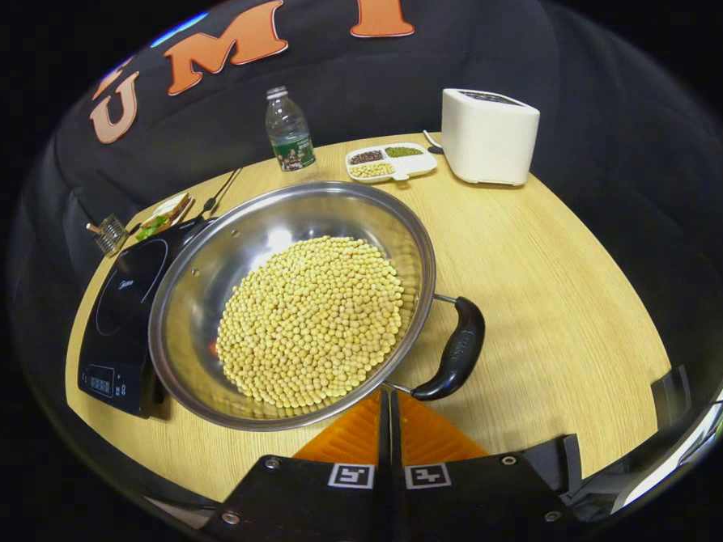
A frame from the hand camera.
Does the white appliance at (488, 137) fall at a range of less than 6 inches from the camera?
(a) Yes
(b) No
(b) No
Does the divided tray at (389, 161) fall at a range of less than 10 inches from the camera?
(a) Yes
(b) No
(b) No
Does pixel (446, 270) fall at a range of less than 7 inches from the camera?
(a) No
(b) Yes
(a) No
Does the pot at (207, 269) fall at a range of less than 20 inches from the camera?
(a) No
(b) Yes
(b) Yes
Does the bottle at (290, 132) fall at a range of less than 10 inches from the camera?
(a) No
(b) Yes
(a) No
Does pixel (171, 281) fall at a range of less than 5 inches from the camera?
(a) No
(b) Yes
(a) No
Estimate depth: pixel (240, 180).
(a) 12.3 inches
(b) 21.7 inches
(b) 21.7 inches
